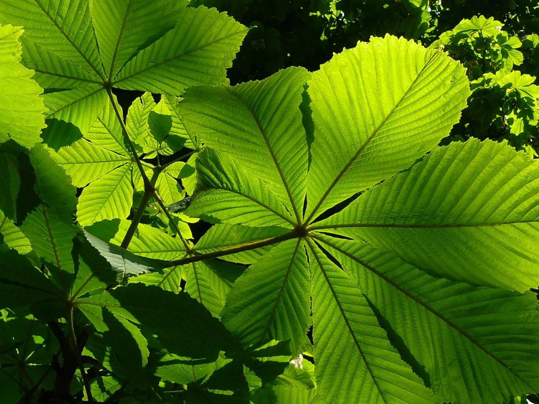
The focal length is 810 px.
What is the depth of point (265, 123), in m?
0.493
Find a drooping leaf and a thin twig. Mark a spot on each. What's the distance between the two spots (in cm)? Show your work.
Drooping leaf: at (467, 220), depth ≈ 47.7 cm
Thin twig: at (172, 223), depth ≈ 61.1 cm
Difference in the image plane ≈ 20.0 cm
Depth difference = 61.1 - 47.7 = 13.4 cm
Straight-line distance = √(difference in the image plane² + depth difference²) = √(20.0² + 13.4²) = 24.1 cm
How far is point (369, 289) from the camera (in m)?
0.509
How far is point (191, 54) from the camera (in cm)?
57.1
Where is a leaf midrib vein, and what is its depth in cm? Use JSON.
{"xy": [424, 305], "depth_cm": 49.5}
